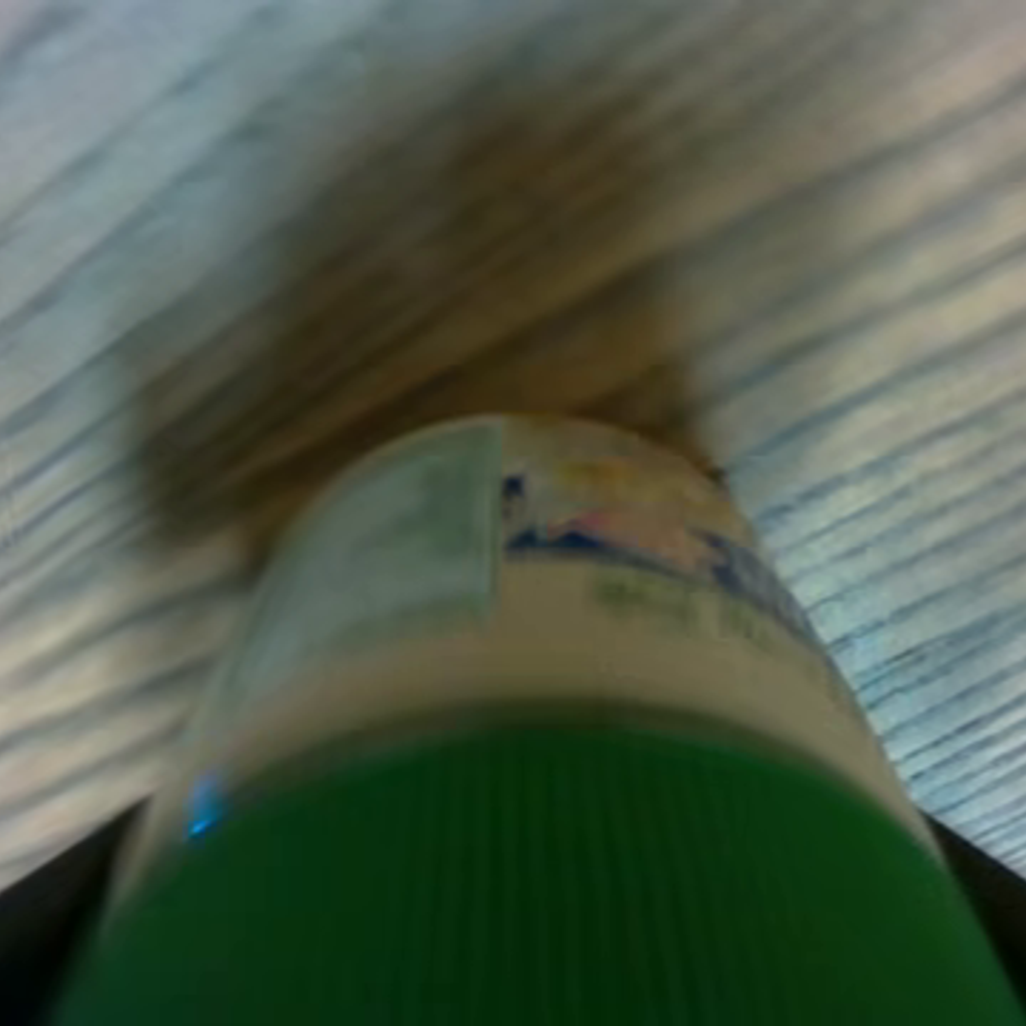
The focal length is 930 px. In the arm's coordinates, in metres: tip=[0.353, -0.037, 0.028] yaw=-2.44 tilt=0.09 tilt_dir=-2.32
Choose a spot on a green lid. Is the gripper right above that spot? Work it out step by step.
Green lid: pixel (520, 873)
Going straight down, the gripper lands at: (516, 659)
Gap right in the image ≈ -0.004 m
Gap up in the image ≈ 0.028 m (measured in the arm's xy plane; from this camera angle, the point appears below the landing spot)
Image right, in the arm's axes = (cos(yaw), sin(yaw)) = (cos(-2.44), sin(-2.44)) = (-0.764, -0.645)
Image up, in the arm's axes = (-sin(yaw), cos(yaw)) = (0.645, -0.764)
Move = gap right * image right + gap up * image up = -0.004 * (-0.764, -0.645) + 0.028 * (0.645, -0.764) = (0.021, -0.019) m
Target = tip + move = (0.353, -0.037) + (0.021, -0.019) = (0.374, -0.056) m
Length of the move = sqrt(0.021^2 + (-0.019)^2) = 0.028 m
Lined up (within 0.02 m)? 0.028 >= 0.02, so no
